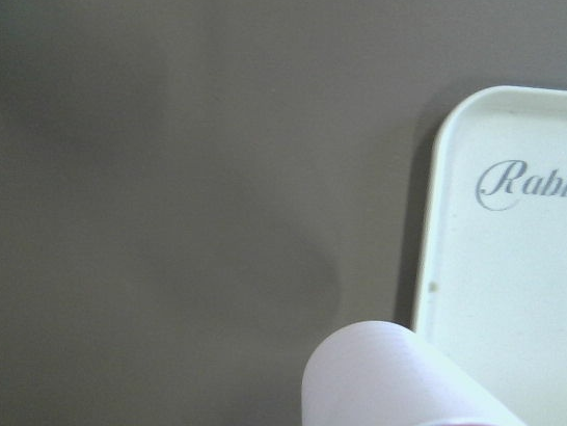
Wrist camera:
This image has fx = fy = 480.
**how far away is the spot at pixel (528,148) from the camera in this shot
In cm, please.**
It's about 26.1 centimeters away.

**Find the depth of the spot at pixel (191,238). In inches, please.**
Roughly 9.8 inches from the viewpoint.

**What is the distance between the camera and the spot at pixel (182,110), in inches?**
Its depth is about 9.7 inches.

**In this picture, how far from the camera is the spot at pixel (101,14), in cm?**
Maybe 24.0 centimeters.

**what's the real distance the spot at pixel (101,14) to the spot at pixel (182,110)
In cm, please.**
Straight line: 6.1 centimeters.

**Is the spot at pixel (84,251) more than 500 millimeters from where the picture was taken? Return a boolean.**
False

